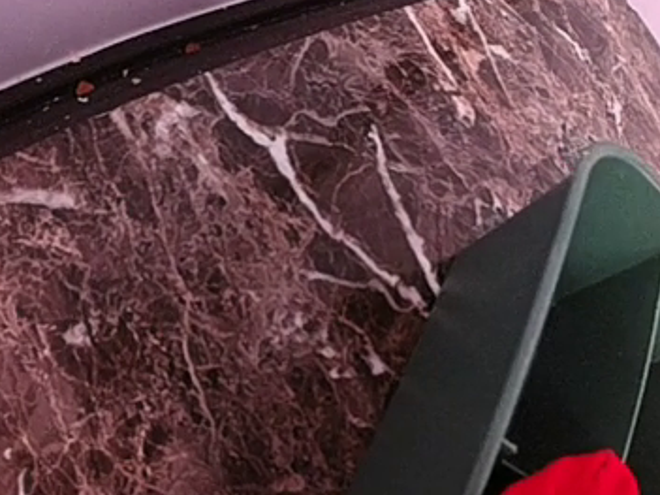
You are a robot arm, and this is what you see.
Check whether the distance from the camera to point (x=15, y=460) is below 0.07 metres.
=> Nope.
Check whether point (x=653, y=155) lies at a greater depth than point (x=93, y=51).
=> Yep.
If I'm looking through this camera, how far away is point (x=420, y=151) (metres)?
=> 0.278
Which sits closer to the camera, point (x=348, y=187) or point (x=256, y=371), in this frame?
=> point (x=256, y=371)
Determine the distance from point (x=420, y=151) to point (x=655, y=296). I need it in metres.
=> 0.117
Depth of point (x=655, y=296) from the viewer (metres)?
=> 0.216
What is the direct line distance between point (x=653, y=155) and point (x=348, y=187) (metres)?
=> 0.230
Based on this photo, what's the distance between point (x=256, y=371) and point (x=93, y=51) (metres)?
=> 0.171
